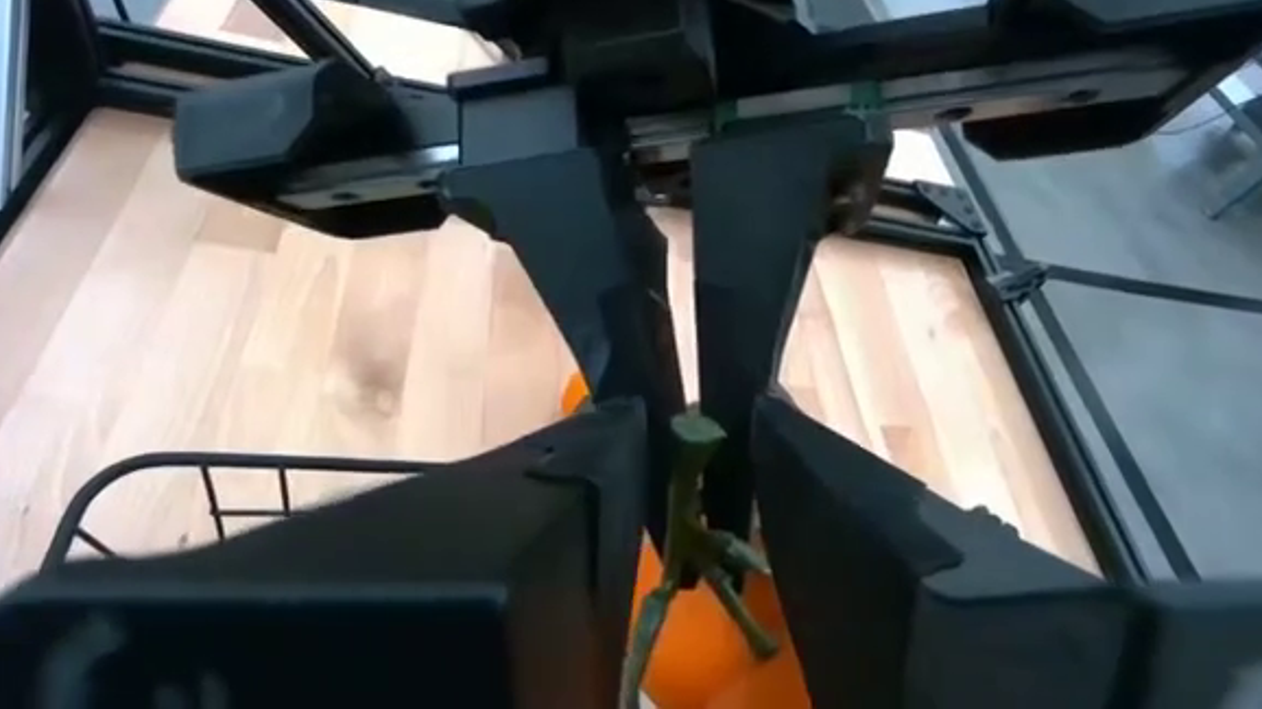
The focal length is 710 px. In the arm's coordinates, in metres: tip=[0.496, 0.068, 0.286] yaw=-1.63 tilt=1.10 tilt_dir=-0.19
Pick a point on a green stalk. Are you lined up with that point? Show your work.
Green stalk: at (693, 459)
Going straight down, the gripper lands at: (663, 487)
Error right in the image: about 0.004 m
Error up in the image: about 0.003 m
Image right, in the arm's axes = (cos(yaw), sin(yaw)) = (cos(-1.63), sin(-1.63)) = (-0.059, -0.998)
Image up, in the arm's axes = (-sin(yaw), cos(yaw)) = (0.998, -0.059)
Move = error right * image right + error up * image up = 0.004 * (-0.059, -0.998) + 0.003 * (0.998, -0.059) = (0.003, -0.004) m
Goal = tip + move = (0.496, 0.068) + (0.003, -0.004) = (0.499, 0.064) m
Distance to move = sqrt(0.003^2 + (-0.004)^2) = 0.005 m
Lined up (within 0.02 m)? 0.005 < 0.02, so yes
